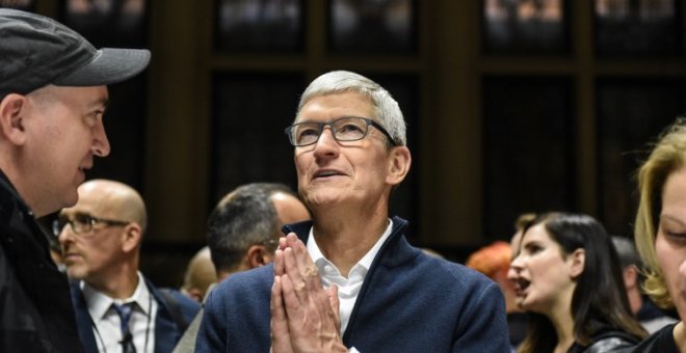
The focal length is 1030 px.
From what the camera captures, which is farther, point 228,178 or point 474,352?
point 228,178

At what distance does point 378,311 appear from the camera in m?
2.26

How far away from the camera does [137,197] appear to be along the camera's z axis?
163 inches

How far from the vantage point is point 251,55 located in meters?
8.73

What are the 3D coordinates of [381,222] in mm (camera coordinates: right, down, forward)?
(92, 109, 2424)

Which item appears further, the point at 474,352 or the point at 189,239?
the point at 189,239

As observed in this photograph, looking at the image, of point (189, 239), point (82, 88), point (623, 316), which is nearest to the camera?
point (82, 88)

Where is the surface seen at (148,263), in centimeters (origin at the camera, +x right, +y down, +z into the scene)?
(-129, 57, 680)

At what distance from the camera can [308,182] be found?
7.78 feet

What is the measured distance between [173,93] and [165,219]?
3.36 feet

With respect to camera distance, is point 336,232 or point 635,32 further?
point 635,32

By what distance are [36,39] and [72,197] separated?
349 millimetres

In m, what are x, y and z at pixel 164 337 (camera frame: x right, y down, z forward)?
(-0.64, 0.58, 3.69)

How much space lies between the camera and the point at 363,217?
2369 millimetres

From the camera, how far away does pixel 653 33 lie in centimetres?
894

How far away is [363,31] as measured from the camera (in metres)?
8.84

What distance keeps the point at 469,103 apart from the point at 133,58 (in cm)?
649

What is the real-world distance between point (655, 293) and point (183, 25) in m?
6.51

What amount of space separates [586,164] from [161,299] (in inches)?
215

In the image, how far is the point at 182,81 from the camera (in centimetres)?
835

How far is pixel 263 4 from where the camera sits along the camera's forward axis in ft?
29.3

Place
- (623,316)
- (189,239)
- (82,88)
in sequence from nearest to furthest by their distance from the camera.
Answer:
(82,88) → (623,316) → (189,239)

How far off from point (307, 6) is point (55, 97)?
270 inches
